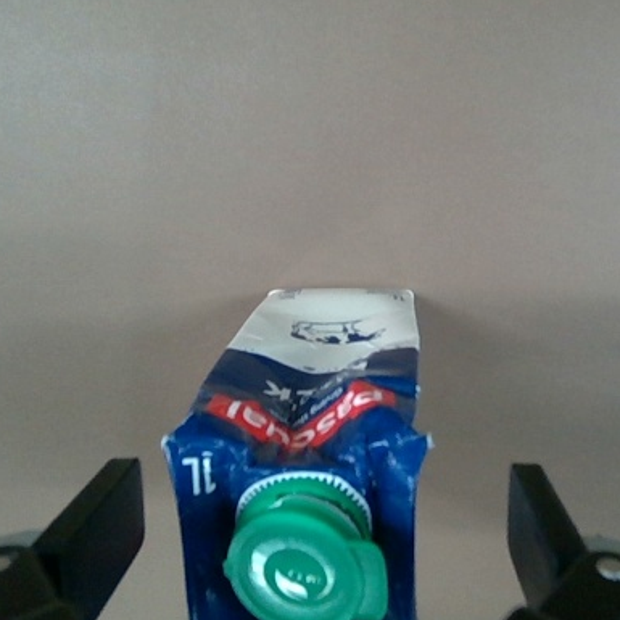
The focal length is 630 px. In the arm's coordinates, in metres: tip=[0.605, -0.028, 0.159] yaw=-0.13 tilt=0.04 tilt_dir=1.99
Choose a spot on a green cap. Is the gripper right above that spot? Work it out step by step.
Green cap: at (306, 570)
Where the gripper would land: (331, 478)
Gap right in the picture ≈ -0.003 m
Gap up in the picture ≈ -0.005 m
Picture right, in the arm's axes = (cos(yaw), sin(yaw)) = (cos(-0.13), sin(-0.13)) = (0.992, -0.130)
Picture up, in the arm's axes = (-sin(yaw), cos(yaw)) = (0.130, 0.992)
Move = gap right · picture right + gap up · picture up = -0.003 · (0.992, -0.130) + (-0.005) · (0.130, 0.992) = (-0.004, -0.005) m
New position = tip + move = (0.605, -0.028) + (-0.004, -0.005) = (0.601, -0.033) m
Distance to move = √((-0.004)² + (-0.005)²) = 0.006 m
Lined up (within 0.02 m)? 0.006 < 0.02, so yes
